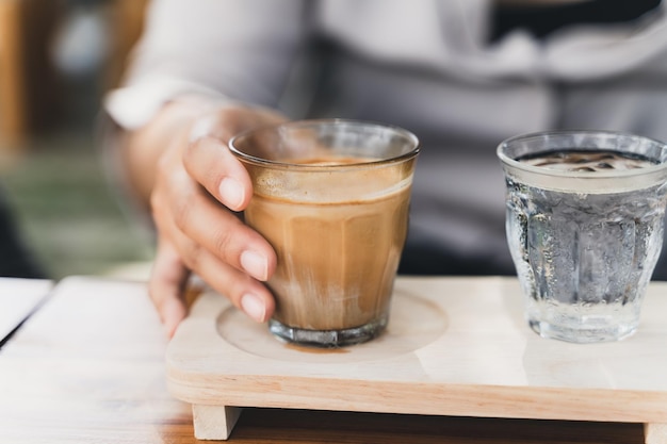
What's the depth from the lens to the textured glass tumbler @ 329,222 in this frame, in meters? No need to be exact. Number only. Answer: 0.53
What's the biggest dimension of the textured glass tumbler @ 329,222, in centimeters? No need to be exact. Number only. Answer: 9
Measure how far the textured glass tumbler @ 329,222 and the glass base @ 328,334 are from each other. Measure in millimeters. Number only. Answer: 51
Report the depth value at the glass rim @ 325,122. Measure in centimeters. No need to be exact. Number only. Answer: 59
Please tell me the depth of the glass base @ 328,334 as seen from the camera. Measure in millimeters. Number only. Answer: 545
